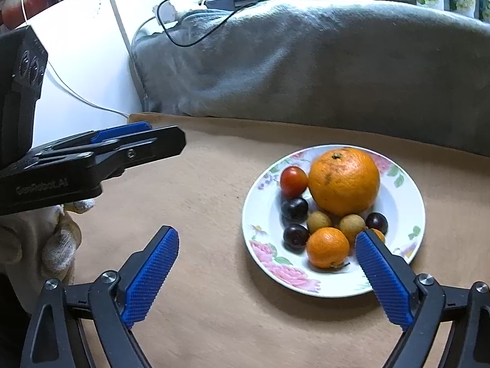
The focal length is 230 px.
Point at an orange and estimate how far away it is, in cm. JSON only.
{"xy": [345, 175], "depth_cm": 19.6}
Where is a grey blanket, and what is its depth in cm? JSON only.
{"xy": [395, 69], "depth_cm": 21.8}
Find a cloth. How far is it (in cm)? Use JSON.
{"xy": [229, 340], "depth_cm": 15.4}
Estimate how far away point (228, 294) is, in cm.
19.1
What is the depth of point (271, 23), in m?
0.255
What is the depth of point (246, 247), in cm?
22.7
